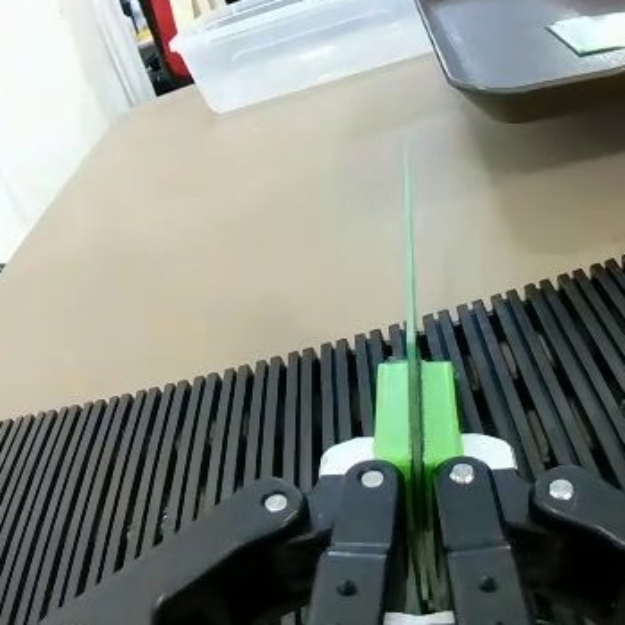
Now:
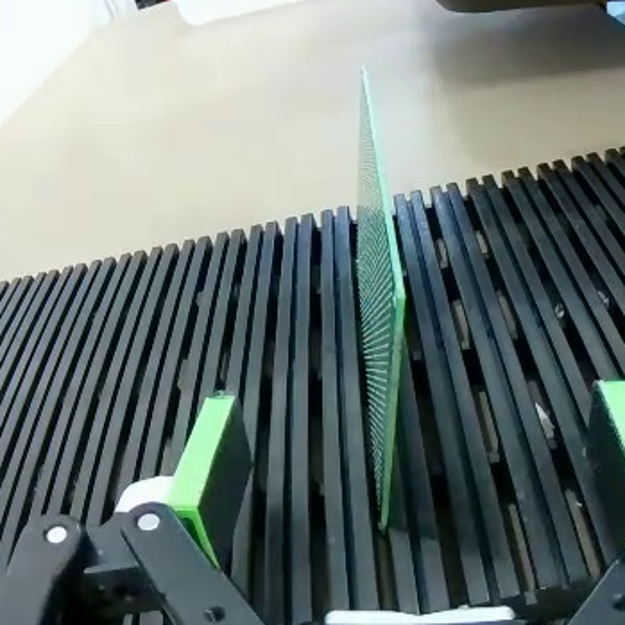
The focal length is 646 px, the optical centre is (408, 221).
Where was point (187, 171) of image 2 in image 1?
[241, 279]
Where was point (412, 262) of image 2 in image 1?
[484, 374]
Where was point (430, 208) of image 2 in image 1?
[494, 317]
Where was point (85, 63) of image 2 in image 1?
[113, 156]
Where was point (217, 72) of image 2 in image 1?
[253, 167]
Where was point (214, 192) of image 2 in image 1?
[273, 303]
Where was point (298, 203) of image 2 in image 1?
[360, 314]
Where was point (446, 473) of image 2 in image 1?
hidden
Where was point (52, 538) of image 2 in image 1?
on the gripper
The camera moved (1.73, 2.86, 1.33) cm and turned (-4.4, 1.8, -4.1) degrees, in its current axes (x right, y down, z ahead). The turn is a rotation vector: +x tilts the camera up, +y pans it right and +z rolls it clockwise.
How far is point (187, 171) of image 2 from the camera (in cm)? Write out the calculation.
Match in image 1: (241, 279)
Lens distortion: too large to triangulate
Depth by eye: about 37.6 cm
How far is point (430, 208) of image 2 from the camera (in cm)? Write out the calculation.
Match in image 1: (494, 317)
Lens distortion: small
Without the rotation = (494, 317) rotated by (4.4, -1.8, 4.1) degrees = (468, 272)
Shift in y = 272 - 208 = 64 px
Pixels from centre = 272 - 221 = 51 px
Depth = (focal length * move down - pixels from centre * move ahead) / shift = (646 * 2.86 - 51 * 1.33) / 64 = (1847.56 - 67.83) / 64 = 1779.73 / 64 = 27.8 cm
